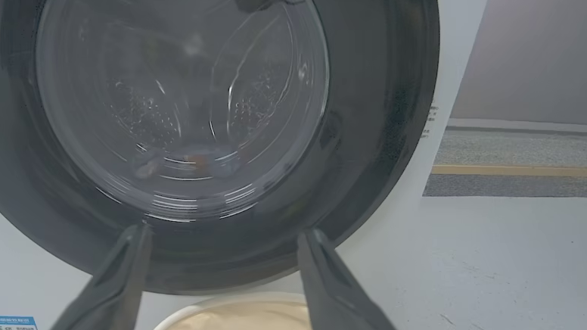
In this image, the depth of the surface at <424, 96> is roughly 0.385 meters.
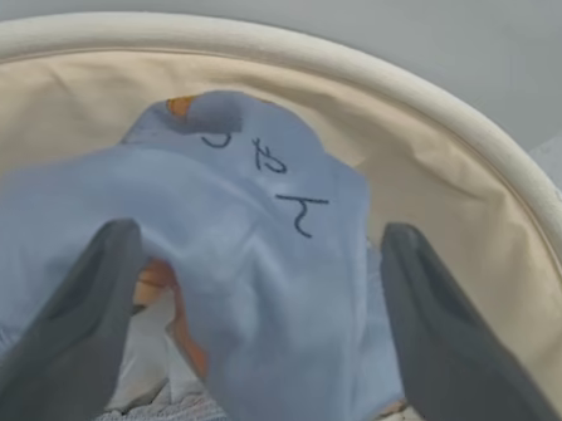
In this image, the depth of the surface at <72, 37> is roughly 0.210 meters.
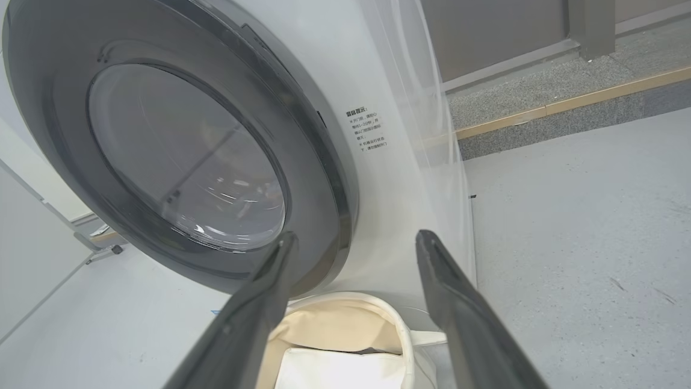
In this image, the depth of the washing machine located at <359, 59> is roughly 0.266 meters.
